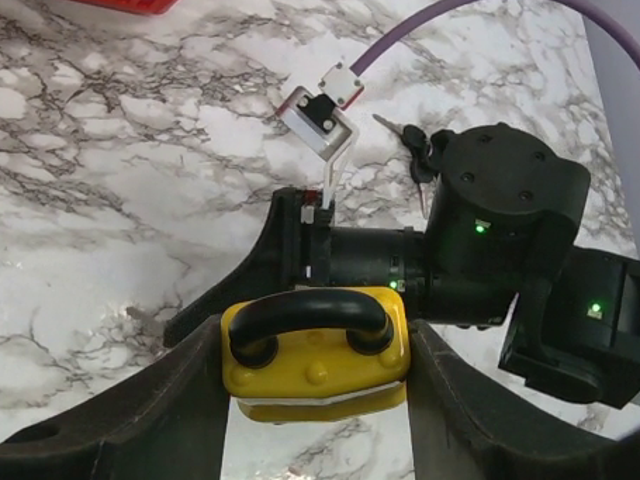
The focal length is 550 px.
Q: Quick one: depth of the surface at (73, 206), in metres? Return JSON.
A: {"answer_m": 0.365}
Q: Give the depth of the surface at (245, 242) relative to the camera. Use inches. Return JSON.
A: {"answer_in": 17.0}
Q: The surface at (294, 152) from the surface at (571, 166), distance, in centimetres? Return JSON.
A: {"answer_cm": 26.6}
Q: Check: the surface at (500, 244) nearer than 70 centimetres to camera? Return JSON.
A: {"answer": true}
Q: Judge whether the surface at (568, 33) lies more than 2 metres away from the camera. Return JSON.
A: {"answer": false}
